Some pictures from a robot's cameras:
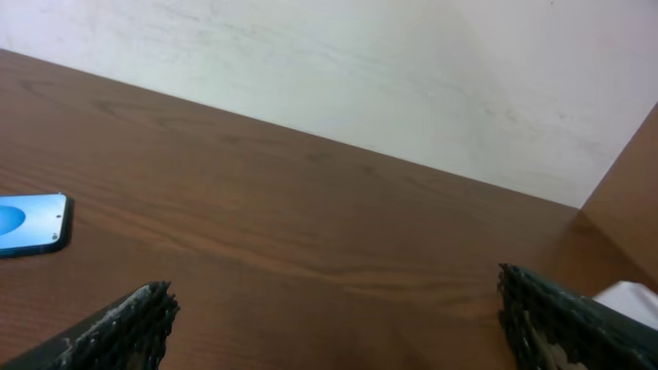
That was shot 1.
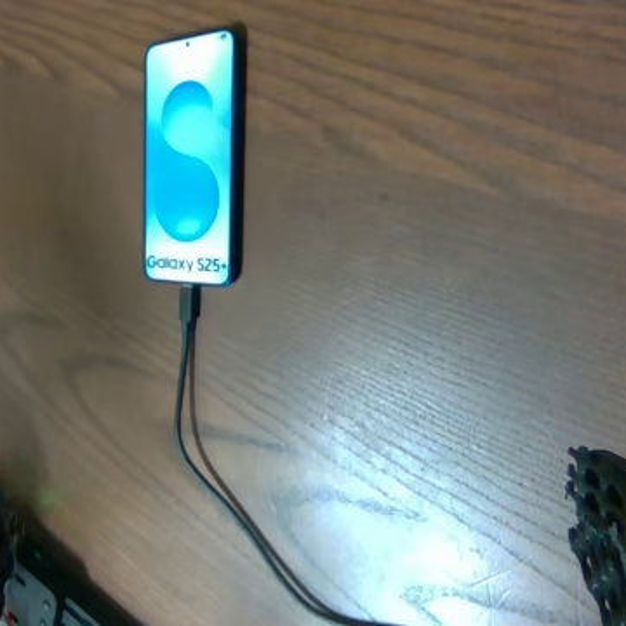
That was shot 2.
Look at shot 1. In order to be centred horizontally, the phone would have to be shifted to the right.
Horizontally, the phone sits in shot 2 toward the left.
